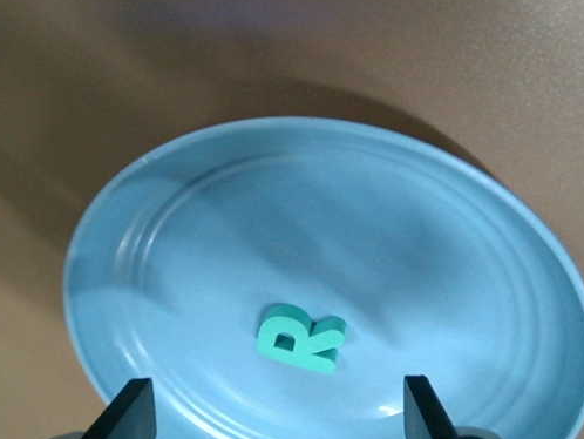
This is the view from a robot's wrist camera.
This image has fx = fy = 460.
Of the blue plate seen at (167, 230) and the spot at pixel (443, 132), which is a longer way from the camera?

the blue plate seen at (167, 230)

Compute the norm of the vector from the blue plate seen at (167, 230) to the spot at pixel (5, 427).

8.2 inches

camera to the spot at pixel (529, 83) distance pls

5.1 inches

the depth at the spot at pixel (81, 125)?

6.6 inches

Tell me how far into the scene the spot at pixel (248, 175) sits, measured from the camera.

6.1 inches

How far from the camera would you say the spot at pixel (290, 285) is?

7.0 inches

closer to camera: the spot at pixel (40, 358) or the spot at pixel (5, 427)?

the spot at pixel (40, 358)

